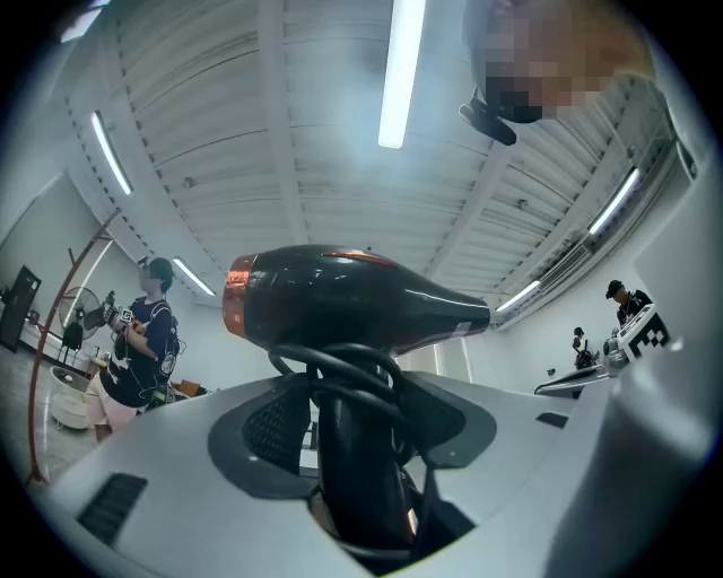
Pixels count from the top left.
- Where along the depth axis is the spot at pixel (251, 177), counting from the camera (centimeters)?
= 141.9
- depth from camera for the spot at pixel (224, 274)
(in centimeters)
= 284.6
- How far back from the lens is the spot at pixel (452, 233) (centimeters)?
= 197.0
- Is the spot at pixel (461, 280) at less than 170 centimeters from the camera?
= no
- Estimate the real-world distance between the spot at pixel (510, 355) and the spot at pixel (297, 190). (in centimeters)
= 608.5
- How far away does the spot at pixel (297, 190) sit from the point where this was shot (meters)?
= 1.579
